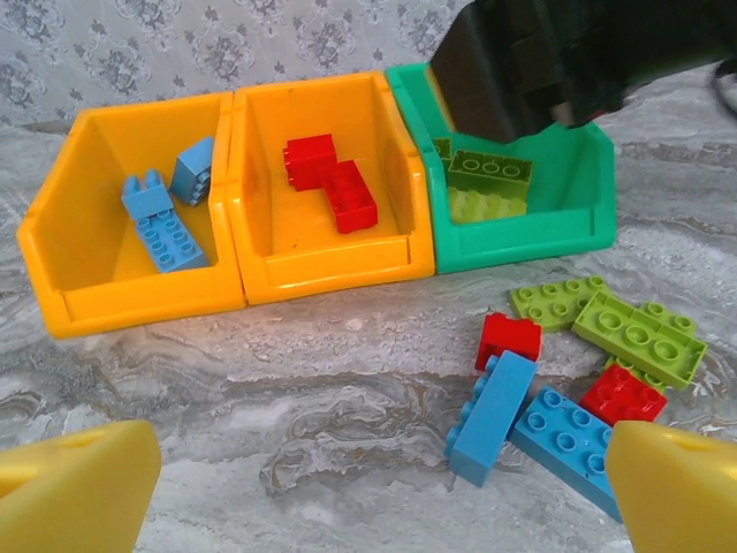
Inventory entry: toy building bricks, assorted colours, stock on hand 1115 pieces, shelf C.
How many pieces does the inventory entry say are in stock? 1115 pieces
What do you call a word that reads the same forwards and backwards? A palindrome
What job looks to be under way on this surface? Toy building bricks are being sorted by colour into separate bins.
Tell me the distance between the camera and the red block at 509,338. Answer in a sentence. The red block at 509,338 is at a depth of 9.9in.
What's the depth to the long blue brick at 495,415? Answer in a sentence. Relative to the camera, the long blue brick at 495,415 sits at a depth of 8.7in.
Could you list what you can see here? There are blue, red and lime green toy bricks, two yellow-orange bins, a green bin, a grey marbled surface, floral wallpaper, and parts of a gripper.
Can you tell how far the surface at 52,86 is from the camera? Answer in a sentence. The distance from the camera to the surface at 52,86 is 19.6in.
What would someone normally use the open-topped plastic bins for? Storing and sorting small items
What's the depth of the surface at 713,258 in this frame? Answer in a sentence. The depth at the surface at 713,258 is 12.5in.
